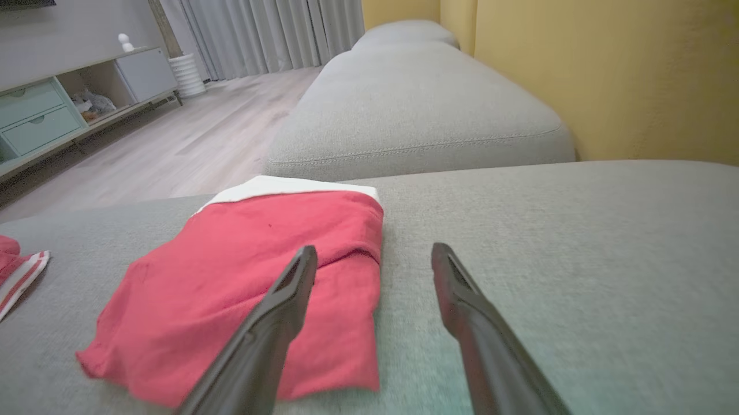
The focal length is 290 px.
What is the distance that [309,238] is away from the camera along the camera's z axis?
18.4 centimetres

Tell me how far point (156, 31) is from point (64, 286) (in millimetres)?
3533

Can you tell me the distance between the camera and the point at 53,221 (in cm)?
35.8

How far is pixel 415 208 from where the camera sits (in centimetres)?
25.4

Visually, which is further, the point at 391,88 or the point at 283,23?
the point at 283,23

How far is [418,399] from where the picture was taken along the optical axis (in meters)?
0.133

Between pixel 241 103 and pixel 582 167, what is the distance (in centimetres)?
254.0

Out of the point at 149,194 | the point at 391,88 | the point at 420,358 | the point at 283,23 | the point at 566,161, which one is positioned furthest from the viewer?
the point at 283,23

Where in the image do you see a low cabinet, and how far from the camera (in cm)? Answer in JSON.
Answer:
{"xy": [52, 109], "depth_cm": 154.4}

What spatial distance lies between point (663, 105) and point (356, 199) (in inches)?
17.57

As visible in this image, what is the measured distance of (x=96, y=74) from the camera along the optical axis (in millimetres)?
1951

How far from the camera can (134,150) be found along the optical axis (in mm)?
1735

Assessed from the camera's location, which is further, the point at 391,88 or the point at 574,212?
the point at 391,88

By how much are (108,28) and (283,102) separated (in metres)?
1.625

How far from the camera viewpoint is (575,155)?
19.63 inches

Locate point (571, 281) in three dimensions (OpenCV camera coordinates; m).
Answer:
(0.125, 0.032, 0.174)

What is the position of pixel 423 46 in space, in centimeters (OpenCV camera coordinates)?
(20.8, -71.4, 108.9)

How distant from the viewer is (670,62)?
329mm
